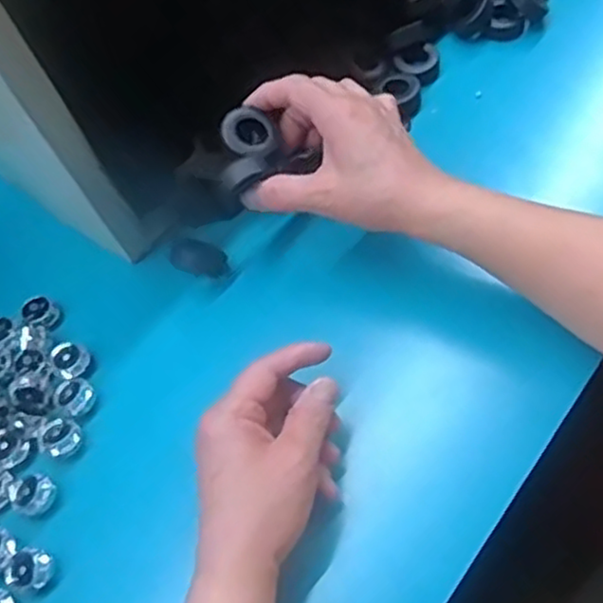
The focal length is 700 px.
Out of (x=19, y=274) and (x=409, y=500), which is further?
(x=19, y=274)

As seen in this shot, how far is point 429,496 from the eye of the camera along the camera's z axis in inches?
15.50

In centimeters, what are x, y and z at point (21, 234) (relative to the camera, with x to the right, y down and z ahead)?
(-20.6, -4.8, 54.7)

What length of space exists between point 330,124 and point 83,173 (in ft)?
0.497

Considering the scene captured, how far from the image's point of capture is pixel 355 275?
50.0 cm

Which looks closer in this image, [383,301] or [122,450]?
[122,450]

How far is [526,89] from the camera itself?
548 millimetres

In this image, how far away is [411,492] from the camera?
1.306 ft

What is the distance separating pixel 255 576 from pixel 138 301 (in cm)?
22.7

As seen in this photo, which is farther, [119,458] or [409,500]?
[119,458]

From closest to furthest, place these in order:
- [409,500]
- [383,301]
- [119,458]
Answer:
[409,500], [119,458], [383,301]

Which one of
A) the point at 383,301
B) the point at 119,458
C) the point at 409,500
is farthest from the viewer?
the point at 383,301

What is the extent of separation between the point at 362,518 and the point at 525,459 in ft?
0.330

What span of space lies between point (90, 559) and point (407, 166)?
295 millimetres

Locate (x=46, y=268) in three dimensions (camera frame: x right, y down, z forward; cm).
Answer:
(-18.0, -2.2, 52.4)

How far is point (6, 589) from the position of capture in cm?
39.4

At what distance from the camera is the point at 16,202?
22.35 inches

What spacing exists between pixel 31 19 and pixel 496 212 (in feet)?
1.155

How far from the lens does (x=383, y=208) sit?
15.97 inches

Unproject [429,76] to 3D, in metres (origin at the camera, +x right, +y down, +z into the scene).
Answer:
(0.104, -0.178, 0.555)

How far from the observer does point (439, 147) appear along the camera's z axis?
0.526 m

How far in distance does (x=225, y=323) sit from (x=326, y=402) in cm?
13.2

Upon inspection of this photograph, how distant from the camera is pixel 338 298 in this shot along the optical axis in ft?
1.628
